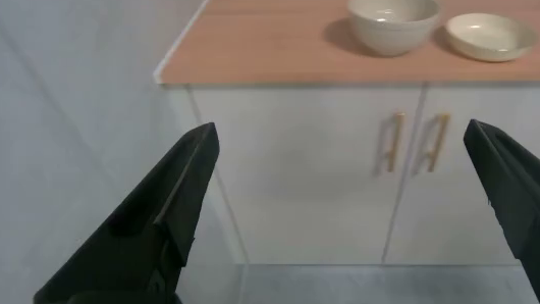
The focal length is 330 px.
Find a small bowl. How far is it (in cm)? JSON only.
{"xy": [393, 30], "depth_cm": 46.7}
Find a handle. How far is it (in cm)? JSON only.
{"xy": [434, 153], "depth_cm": 64.1}
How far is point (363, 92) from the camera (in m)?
0.53
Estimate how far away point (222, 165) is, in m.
0.66
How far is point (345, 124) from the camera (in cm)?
58.6
